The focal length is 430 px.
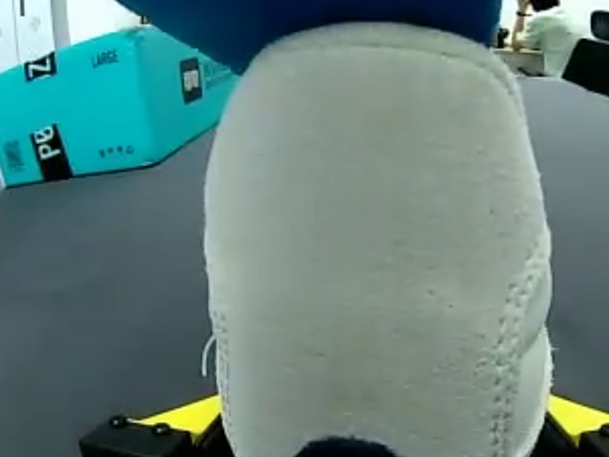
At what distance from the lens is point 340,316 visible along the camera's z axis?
0.059 metres

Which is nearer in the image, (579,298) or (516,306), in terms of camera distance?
(516,306)

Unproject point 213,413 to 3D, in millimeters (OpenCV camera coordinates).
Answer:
(-22, 42, 90)

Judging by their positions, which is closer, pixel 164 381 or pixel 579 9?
pixel 164 381

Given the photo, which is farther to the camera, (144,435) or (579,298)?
(579,298)

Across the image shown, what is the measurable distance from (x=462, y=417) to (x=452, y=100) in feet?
0.154

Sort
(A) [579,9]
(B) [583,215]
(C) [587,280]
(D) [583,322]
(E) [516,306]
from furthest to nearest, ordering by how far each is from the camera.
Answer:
(A) [579,9], (B) [583,215], (C) [587,280], (D) [583,322], (E) [516,306]

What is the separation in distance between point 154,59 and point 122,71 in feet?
0.149

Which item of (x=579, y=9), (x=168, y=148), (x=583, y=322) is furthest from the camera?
(x=579, y=9)

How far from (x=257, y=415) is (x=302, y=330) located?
0.69 inches

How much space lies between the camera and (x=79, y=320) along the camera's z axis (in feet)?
0.688

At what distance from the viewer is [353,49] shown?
5.8 cm

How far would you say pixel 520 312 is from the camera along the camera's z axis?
55mm

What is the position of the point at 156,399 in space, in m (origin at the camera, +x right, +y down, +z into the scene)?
(-0.062, 0.067, 0.156)

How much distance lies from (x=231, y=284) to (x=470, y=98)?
4.5 cm

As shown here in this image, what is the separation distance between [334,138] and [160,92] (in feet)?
1.508

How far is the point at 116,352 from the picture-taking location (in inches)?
7.24

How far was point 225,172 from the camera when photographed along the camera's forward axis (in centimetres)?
6.5

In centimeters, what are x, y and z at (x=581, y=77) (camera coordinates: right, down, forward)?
(129.8, -75.2, 164.9)

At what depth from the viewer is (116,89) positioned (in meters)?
0.419

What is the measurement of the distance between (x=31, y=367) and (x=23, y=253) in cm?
16.2

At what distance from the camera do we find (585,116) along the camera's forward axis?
0.510m

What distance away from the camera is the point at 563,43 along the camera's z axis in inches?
72.94
